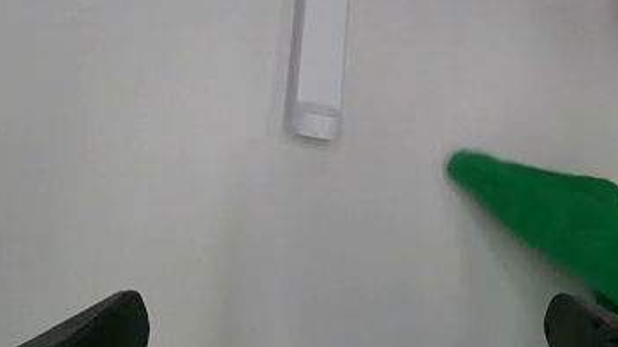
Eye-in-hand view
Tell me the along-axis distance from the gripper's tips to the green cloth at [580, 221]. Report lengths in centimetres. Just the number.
19.5

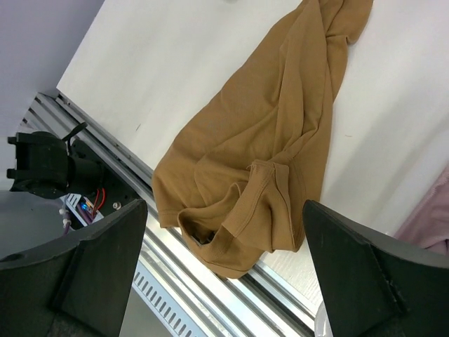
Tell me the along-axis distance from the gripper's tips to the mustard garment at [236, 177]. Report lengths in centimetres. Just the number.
13.8

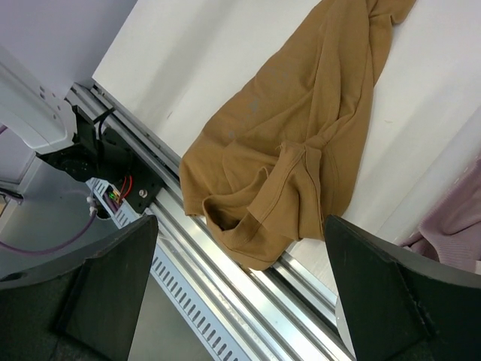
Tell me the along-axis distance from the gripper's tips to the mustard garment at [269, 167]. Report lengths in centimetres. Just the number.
15.4

